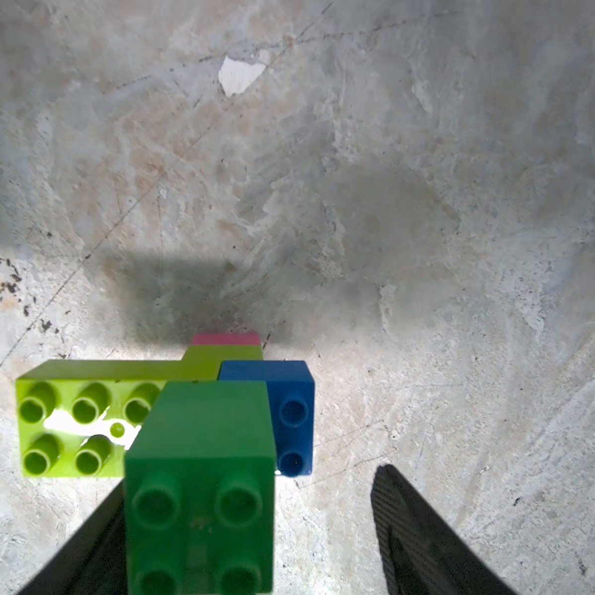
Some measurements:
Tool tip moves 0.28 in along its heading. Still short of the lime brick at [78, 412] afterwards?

yes

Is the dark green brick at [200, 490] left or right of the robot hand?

left

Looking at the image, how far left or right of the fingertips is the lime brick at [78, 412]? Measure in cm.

left by 5.8 cm

